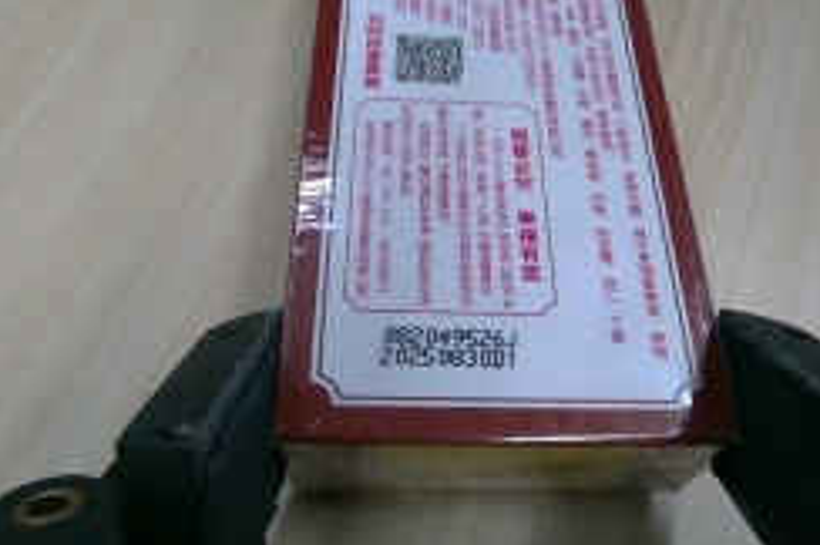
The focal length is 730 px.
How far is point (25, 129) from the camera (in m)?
0.139
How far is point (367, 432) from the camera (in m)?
0.077
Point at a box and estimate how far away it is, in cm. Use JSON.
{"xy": [502, 361], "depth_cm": 8.2}
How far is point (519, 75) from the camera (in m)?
0.117
